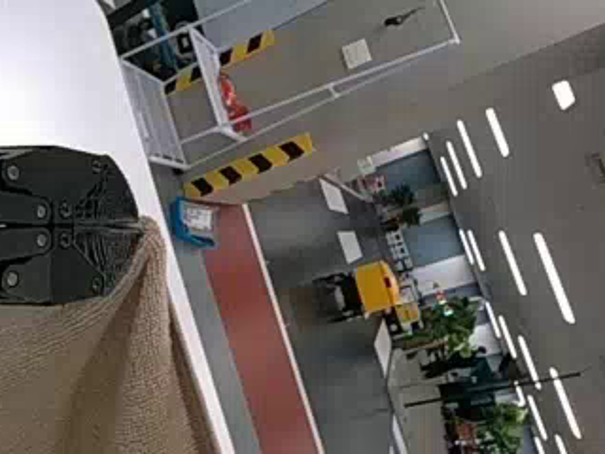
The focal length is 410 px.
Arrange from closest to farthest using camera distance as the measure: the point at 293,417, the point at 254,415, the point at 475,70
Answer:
the point at 475,70 < the point at 254,415 < the point at 293,417

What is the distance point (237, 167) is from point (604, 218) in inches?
133.70

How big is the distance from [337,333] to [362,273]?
744 mm

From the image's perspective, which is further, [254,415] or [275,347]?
[275,347]

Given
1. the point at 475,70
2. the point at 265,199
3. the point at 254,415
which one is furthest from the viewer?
the point at 265,199

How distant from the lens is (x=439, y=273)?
10890 mm

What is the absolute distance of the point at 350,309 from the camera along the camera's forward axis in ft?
16.095

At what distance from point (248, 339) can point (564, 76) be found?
242.3 cm

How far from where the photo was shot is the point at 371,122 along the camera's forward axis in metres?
2.096

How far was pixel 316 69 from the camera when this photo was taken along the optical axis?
2144 mm

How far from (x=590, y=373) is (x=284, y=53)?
606.0 centimetres

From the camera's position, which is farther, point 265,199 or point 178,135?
point 265,199

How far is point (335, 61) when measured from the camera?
2.117 m

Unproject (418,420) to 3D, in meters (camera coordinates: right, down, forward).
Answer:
(2.092, 3.516, 7.551)

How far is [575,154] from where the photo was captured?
152.42 inches

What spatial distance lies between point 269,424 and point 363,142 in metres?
1.776

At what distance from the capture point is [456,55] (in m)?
1.953

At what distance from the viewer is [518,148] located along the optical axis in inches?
213.81

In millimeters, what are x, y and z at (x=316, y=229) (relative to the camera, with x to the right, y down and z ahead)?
(176, 38, 5438)

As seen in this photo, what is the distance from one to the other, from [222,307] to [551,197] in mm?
4261

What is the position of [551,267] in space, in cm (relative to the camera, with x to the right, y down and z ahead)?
(329.4, 54.2, 564.9)

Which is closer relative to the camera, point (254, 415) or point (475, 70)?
point (475, 70)

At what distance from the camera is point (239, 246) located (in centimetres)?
291.9
